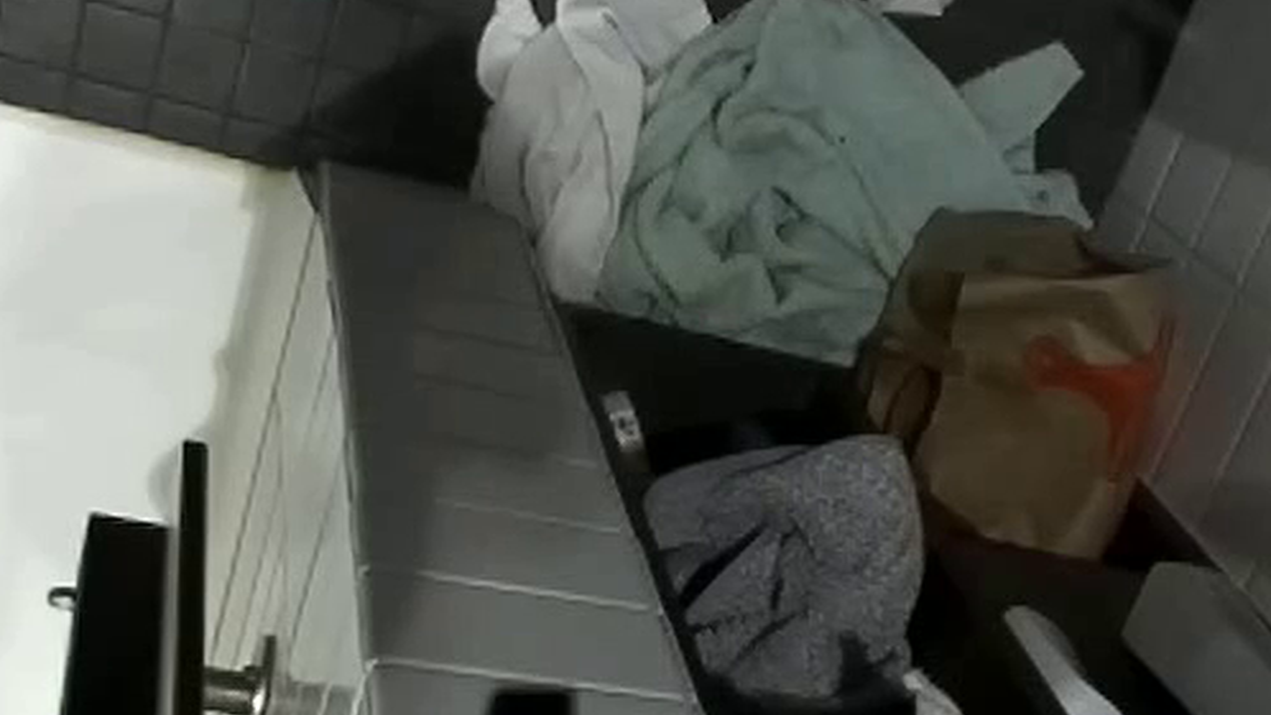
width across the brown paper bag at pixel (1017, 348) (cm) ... 20.6
